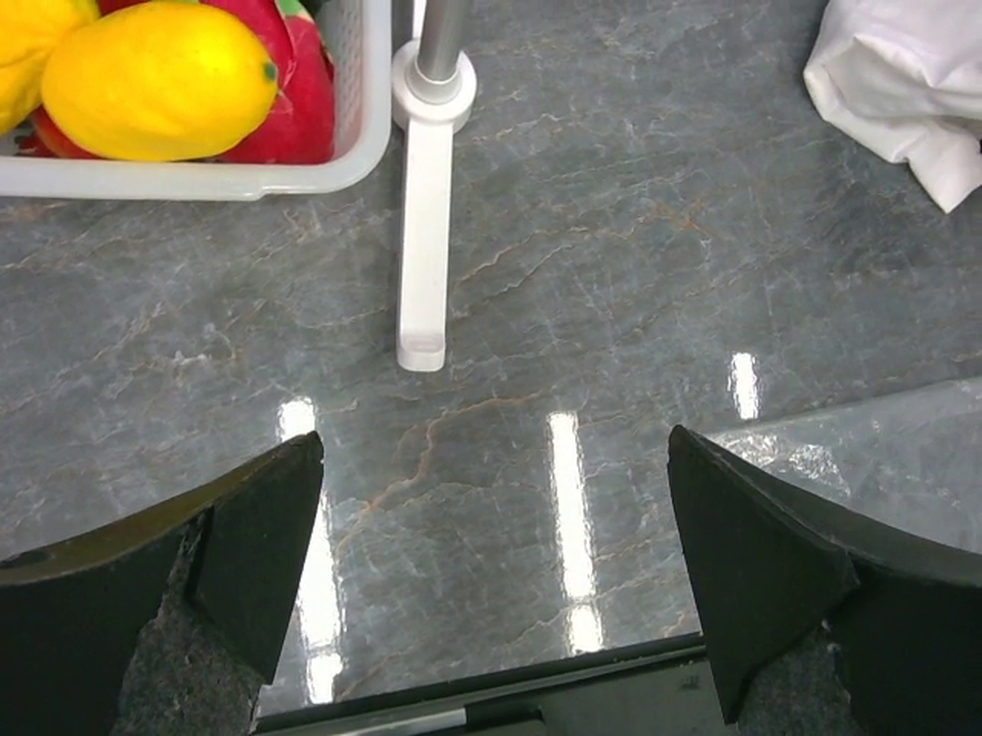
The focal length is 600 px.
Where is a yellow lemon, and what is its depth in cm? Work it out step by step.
Pixel: (164, 80)
Opposite edges: (42, 80), (275, 80)
Apparent span = 275 - 42 = 233 px
Physical span ~ 9.7 cm
Distance from the camera = focal length * physical span / apparent span = 600 * 9.7 / 233 = 25.0 cm
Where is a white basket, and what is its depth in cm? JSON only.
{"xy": [356, 26], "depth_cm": 31.4}
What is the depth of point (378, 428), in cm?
39.2
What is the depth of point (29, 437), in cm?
35.1
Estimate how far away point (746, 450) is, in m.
0.45
